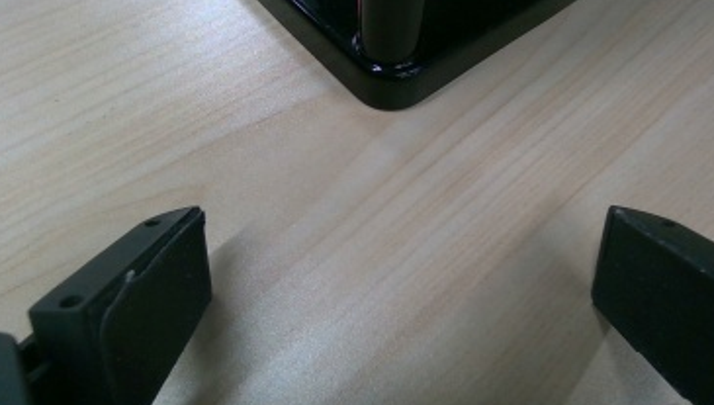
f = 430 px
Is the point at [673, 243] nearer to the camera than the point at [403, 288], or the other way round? The point at [673, 243].
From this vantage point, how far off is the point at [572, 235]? About 10.6 centimeters.
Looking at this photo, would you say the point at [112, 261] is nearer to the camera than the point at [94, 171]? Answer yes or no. Yes.
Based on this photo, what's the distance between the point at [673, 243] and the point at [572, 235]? About 3.5 centimeters.
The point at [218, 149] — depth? About 11.7 centimeters.
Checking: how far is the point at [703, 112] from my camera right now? About 12.3 centimeters.
